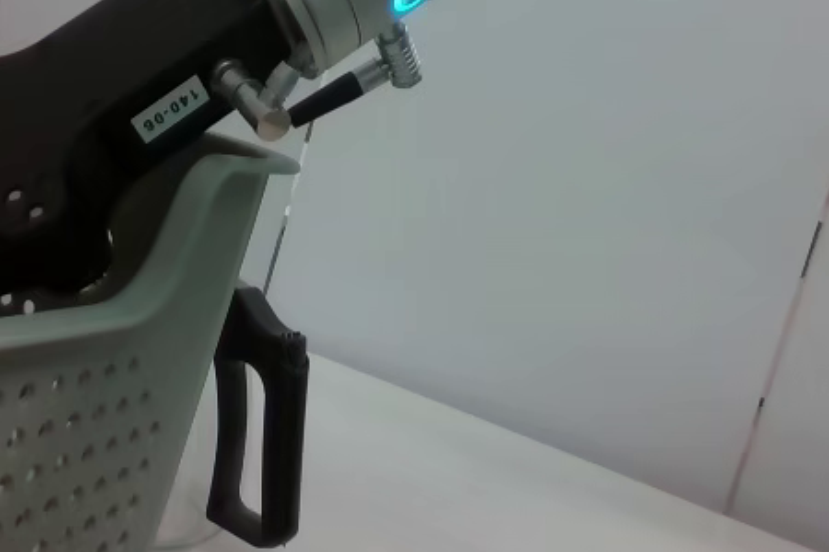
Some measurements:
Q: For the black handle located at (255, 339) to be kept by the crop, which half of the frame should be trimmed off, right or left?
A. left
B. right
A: B
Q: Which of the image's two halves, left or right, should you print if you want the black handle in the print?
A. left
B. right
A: A
